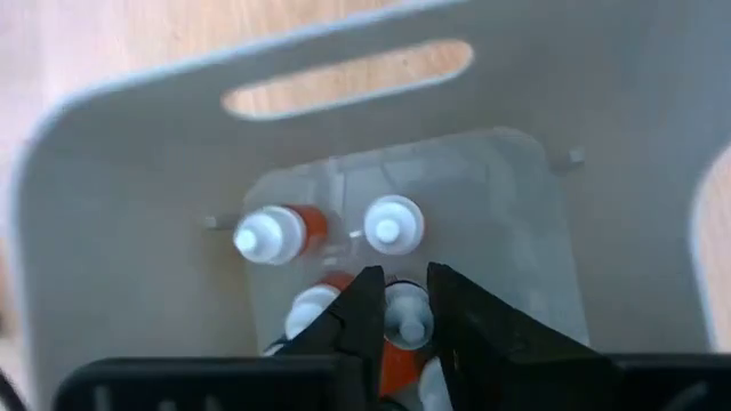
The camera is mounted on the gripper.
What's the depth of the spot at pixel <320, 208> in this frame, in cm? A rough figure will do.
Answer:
It's roughly 14 centimetres from the lens.
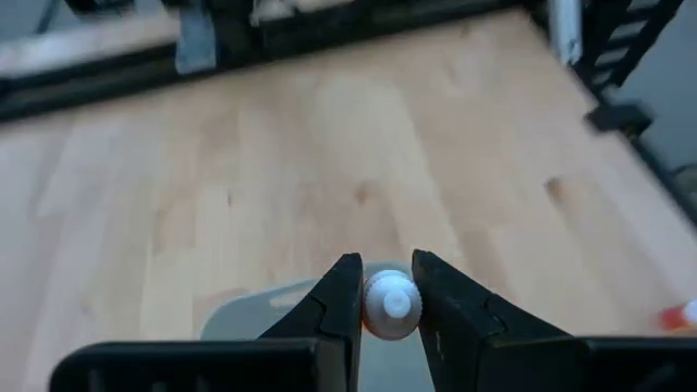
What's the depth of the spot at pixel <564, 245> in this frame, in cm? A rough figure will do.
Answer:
It's roughly 30 centimetres from the lens.
